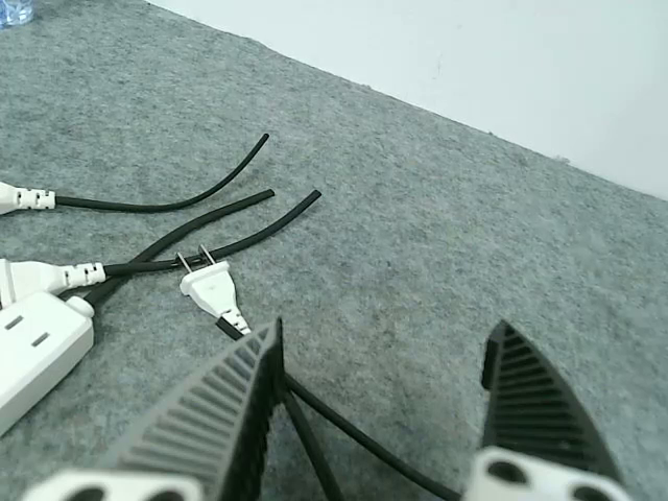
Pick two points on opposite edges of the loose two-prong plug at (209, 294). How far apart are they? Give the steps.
Physical size: about 1.7 cm
Edges: (193, 300), (233, 286)
Size in the image = sqrt((233 - 193)^2 + (300 - 286)^2) = 42 px
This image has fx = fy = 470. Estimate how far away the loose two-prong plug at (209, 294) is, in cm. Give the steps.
Depth = focal length * physical size / size in the image = 470 * 1.7 / 42 = 19.0 cm
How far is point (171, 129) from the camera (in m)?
0.251
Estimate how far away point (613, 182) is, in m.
0.379
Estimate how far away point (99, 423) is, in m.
0.157
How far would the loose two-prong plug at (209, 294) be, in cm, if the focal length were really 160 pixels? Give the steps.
Depth = focal length * physical size / size in the image = 160 * 1.7 / 42 = 6.5 cm
